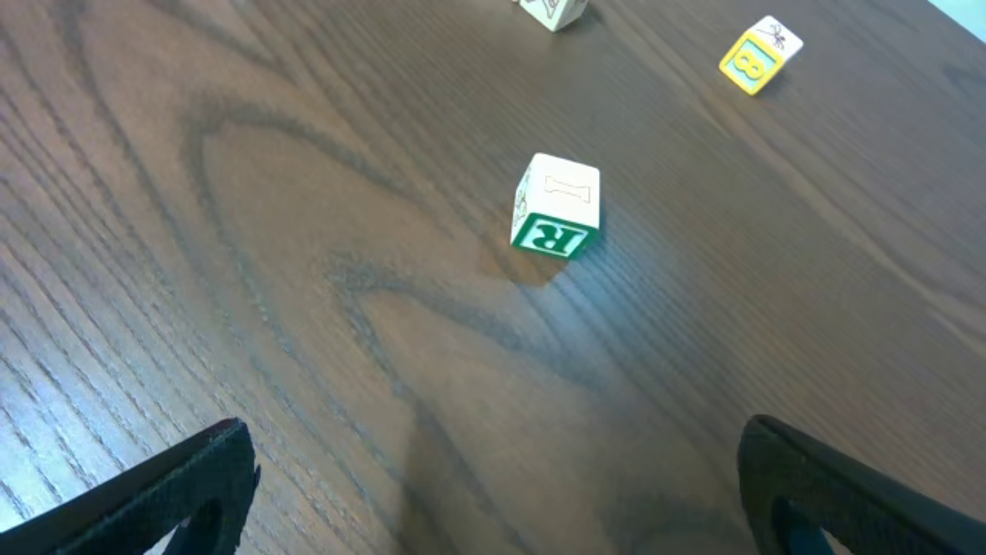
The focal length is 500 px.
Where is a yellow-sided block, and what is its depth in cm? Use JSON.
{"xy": [751, 63], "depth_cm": 30.6}
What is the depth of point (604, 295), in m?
0.223
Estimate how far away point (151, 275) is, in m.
0.179
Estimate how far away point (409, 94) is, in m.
0.245
